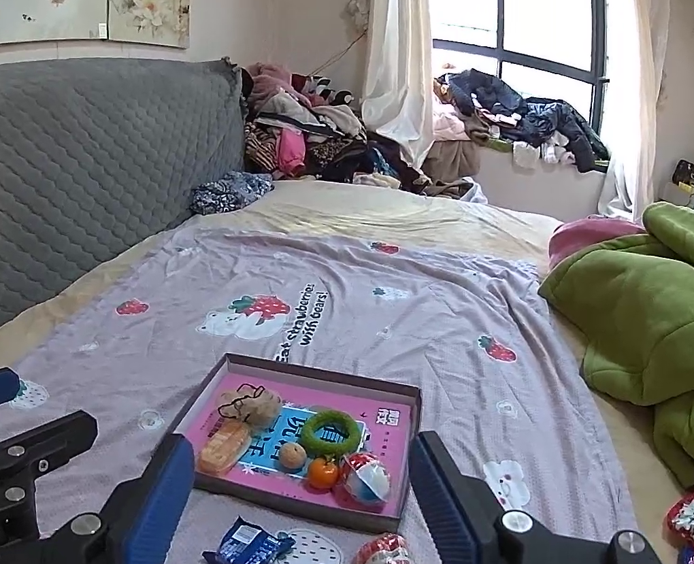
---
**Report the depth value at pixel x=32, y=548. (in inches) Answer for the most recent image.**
Around 2.2 inches.

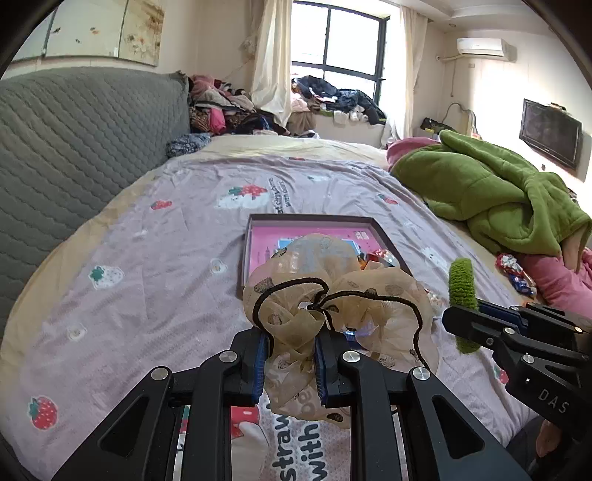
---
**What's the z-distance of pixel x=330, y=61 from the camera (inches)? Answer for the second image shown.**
Around 97.7 inches.

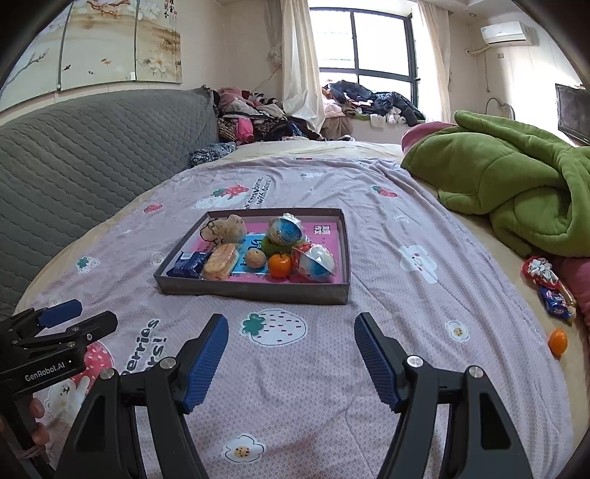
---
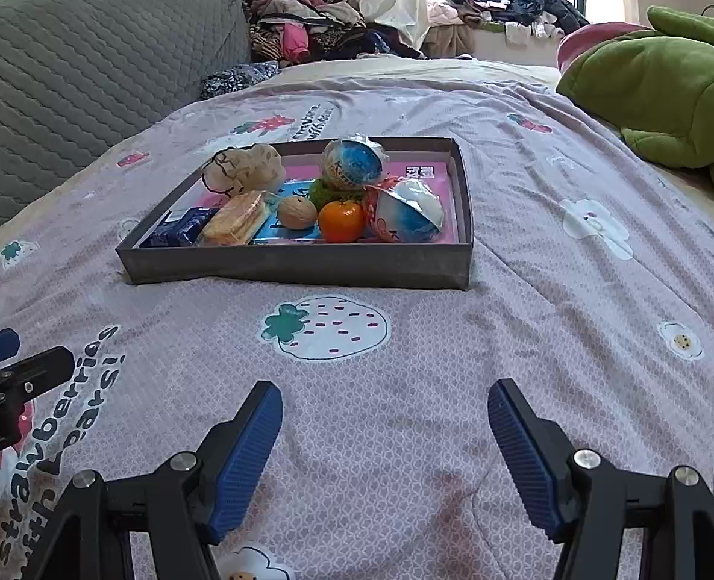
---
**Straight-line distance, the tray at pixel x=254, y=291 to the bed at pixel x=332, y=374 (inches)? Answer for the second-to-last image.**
About 5.9 inches.

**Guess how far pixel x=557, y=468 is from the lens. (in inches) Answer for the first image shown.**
18.3 inches, roughly.

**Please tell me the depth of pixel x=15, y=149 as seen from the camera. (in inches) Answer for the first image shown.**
About 27.7 inches.

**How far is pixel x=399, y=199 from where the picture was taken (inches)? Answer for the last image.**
About 9.7 inches from the camera.

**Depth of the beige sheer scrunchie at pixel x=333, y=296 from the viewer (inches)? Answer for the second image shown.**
I'd estimate 3.7 inches.

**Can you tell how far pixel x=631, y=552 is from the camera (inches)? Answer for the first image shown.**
It's roughly 2.4 inches from the lens.

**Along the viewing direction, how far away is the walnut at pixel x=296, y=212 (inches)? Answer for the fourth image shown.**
I'd say 11.8 inches.

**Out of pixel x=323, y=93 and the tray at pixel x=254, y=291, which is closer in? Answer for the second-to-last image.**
The tray at pixel x=254, y=291, it seems.

